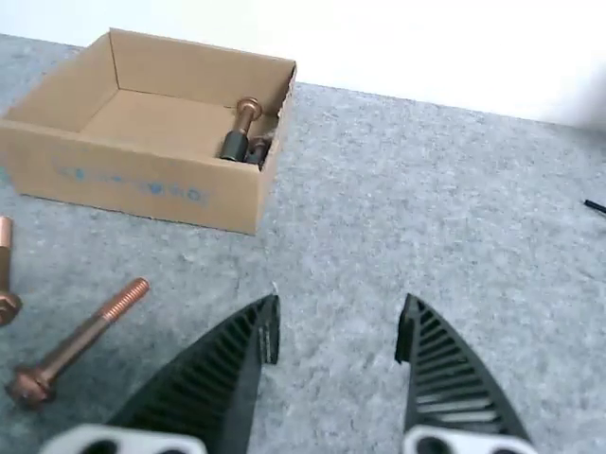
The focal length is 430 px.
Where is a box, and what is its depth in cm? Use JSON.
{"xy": [124, 179], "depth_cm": 24.3}
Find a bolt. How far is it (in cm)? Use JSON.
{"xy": [76, 341], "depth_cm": 19.8}
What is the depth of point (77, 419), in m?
0.18
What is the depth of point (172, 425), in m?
0.08
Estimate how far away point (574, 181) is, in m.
0.37
